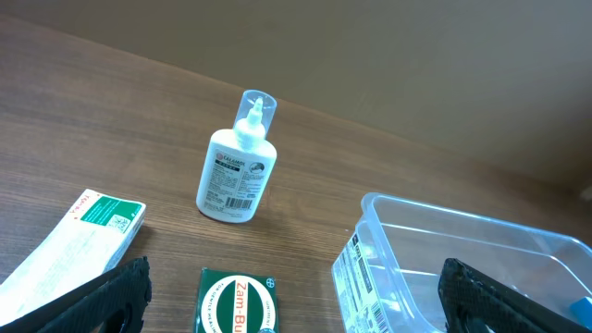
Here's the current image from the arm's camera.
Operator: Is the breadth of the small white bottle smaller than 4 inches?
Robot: yes
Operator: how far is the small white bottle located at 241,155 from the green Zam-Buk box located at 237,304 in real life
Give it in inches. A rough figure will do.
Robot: Straight line: 5 inches.
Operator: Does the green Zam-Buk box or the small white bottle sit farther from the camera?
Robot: The more distant is the small white bottle.
